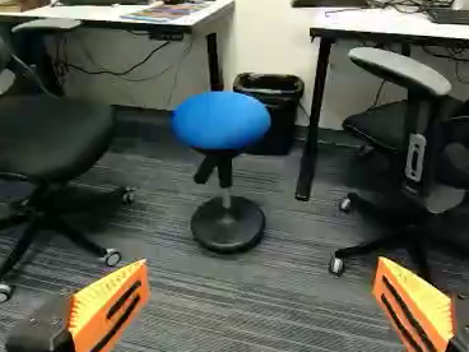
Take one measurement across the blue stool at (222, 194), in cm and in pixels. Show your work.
True size ≈ 59.6 cm
Endpoints: (222, 92), (222, 253)
Size in the image = 253 − 92 = 161 px
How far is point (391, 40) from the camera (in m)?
1.019
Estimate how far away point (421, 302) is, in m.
0.131
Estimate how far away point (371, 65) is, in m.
0.692
